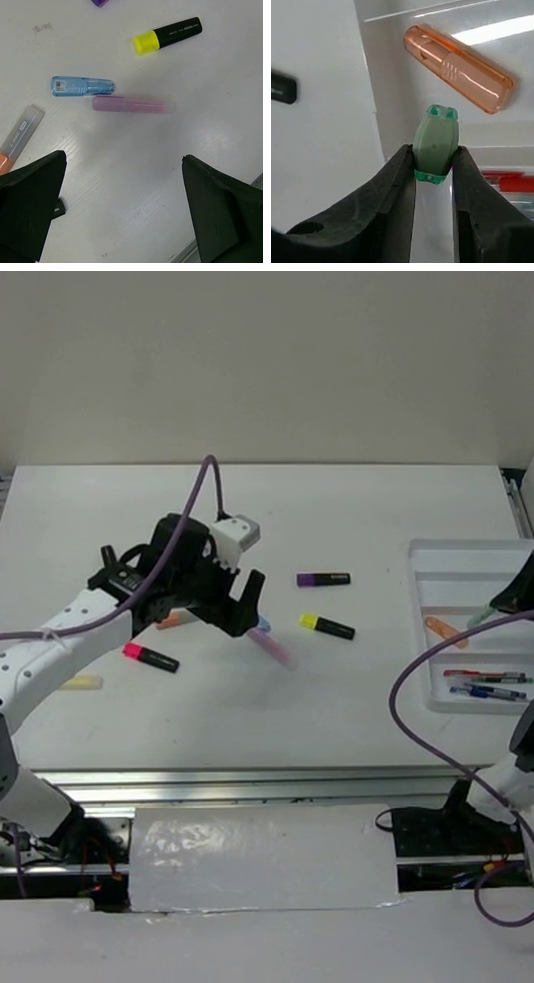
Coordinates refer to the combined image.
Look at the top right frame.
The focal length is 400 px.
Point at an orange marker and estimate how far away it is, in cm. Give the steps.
Pixel: (458, 69)
Edge pixels: (407, 30), (510, 101)
Size in pixels = sqrt((510 - 407)^2 + (101 - 30)^2) = 125 px
Actual size ≈ 8.6 cm
Depth = focal length * actual size / size in pixels = 400 * 8.6 / 125 = 27.5 cm
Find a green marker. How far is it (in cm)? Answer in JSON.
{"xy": [437, 135], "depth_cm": 13.9}
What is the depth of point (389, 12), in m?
0.291
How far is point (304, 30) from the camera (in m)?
0.342
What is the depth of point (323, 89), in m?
0.349
